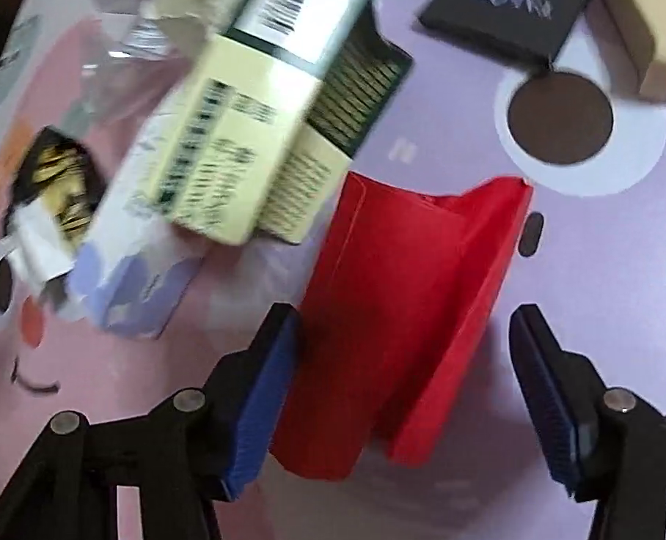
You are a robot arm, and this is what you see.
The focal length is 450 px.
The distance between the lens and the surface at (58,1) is 34.6 centimetres.
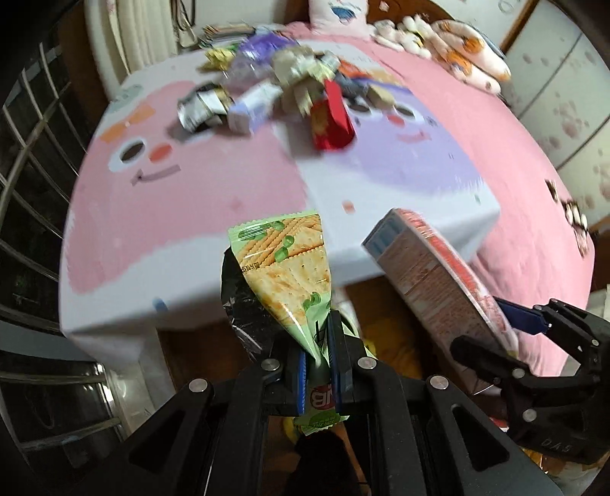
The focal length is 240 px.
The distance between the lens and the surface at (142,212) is 20.6 centimetres.
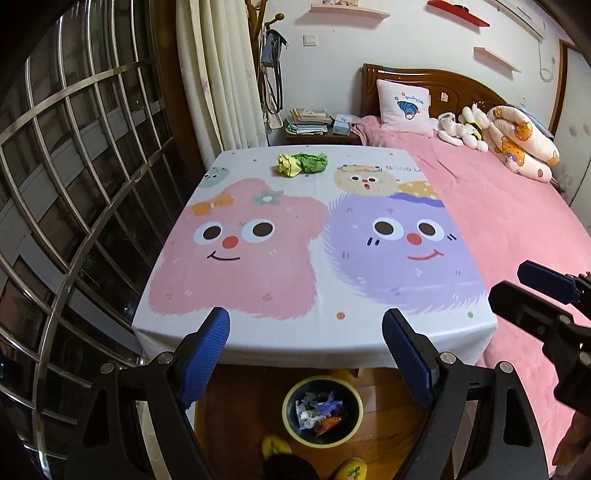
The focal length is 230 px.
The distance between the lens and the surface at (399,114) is 116.1 centimetres.
